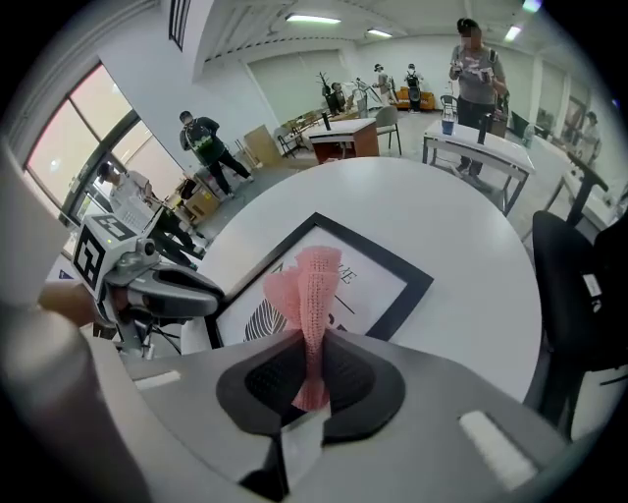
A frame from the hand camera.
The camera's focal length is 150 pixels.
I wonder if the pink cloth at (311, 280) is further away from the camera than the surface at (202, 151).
No
